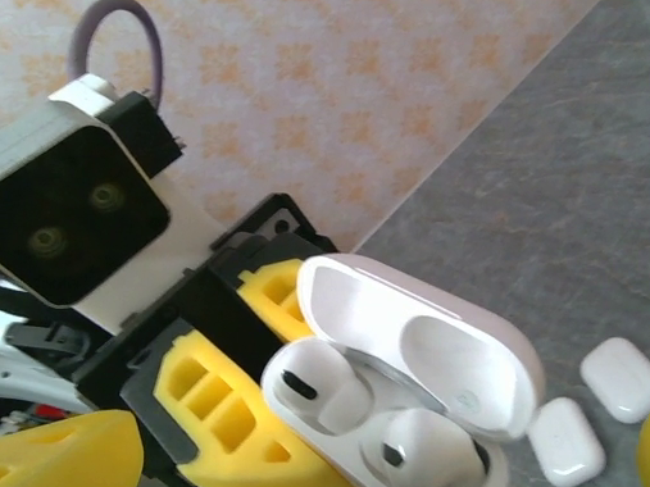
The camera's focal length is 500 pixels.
Viewed in portrait after a clockwise quarter-turn, does the lid lie toward the bottom or top? bottom
Cutting away the image from the top down, is the lid gone before the earbud near <431, 462>? yes
In normalised coordinates running from -1 at the right edge to +1 at the left edge, is the earbud near <431, 462>'s horizontal coordinate positive or negative? negative
After a quarter turn to the right, which edge would the lid be closer to, the top or bottom? bottom
